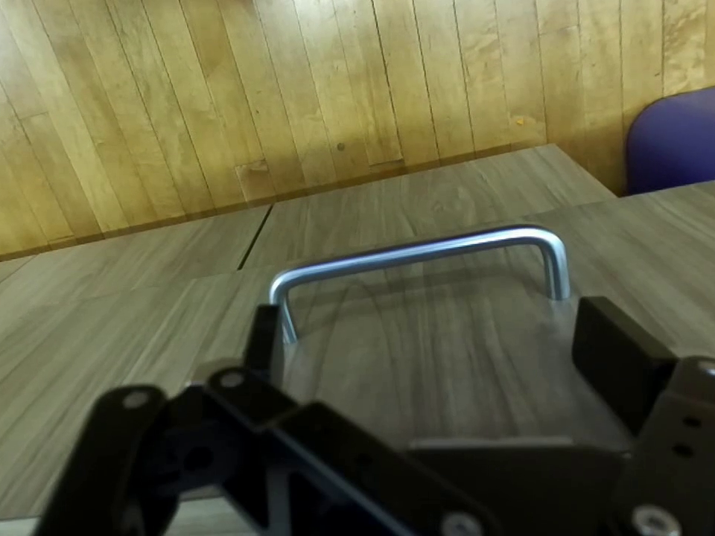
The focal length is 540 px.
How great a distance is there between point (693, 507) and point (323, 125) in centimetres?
86.5

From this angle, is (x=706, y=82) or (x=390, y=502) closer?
(x=390, y=502)

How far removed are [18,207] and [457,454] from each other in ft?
3.66

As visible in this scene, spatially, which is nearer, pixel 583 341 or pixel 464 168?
pixel 583 341

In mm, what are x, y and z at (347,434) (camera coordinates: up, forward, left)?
(-27, 89, 2)

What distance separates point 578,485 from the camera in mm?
88

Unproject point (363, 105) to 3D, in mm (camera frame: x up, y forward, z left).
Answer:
(262, 874, -9)

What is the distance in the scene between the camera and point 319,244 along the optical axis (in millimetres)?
665

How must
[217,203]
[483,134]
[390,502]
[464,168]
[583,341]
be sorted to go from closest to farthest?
[390,502], [583,341], [464,168], [483,134], [217,203]

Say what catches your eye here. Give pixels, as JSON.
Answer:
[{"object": "bar handle", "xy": [417, 254]}]

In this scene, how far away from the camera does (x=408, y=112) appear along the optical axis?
876 millimetres

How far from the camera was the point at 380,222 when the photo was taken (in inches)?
26.97

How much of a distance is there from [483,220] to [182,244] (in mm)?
440

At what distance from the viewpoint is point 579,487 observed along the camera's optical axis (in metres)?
0.09

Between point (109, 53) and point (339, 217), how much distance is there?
486mm

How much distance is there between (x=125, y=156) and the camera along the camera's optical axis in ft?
3.06

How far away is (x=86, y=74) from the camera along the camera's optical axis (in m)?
0.88

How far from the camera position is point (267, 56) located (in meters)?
0.85
